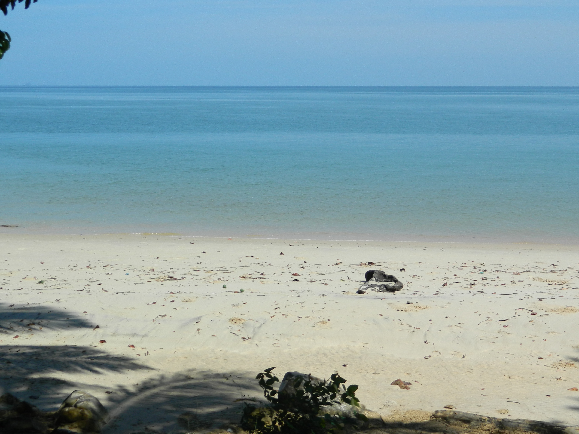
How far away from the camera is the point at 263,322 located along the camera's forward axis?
7522 mm

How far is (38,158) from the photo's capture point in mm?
31490

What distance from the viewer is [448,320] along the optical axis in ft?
25.4

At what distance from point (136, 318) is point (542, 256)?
27.9ft

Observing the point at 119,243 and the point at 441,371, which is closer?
the point at 441,371

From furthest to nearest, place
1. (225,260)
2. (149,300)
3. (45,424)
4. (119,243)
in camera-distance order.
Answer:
(119,243) → (225,260) → (149,300) → (45,424)

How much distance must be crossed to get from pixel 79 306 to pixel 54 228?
29.5 ft

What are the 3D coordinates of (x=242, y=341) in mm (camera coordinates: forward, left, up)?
(7102, 521, -1376)

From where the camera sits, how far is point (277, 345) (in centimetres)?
702

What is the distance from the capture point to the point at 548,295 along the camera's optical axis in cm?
904

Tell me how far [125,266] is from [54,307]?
306 centimetres

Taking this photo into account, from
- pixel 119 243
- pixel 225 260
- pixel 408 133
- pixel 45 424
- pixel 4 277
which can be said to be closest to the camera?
pixel 45 424

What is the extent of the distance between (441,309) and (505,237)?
833 centimetres

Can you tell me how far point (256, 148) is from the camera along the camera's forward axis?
120 feet

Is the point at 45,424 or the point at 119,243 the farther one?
the point at 119,243

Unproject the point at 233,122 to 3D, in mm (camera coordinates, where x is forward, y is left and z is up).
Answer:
(60029, 5231, 8925)

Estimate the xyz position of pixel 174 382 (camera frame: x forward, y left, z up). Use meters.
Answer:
(5.91, 1.05, -1.52)

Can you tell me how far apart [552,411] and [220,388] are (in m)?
2.86

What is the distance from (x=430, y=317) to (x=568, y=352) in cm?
155

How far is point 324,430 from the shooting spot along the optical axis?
4220 mm

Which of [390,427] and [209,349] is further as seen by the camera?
[209,349]

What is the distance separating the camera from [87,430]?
455 centimetres

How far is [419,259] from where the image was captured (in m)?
12.0
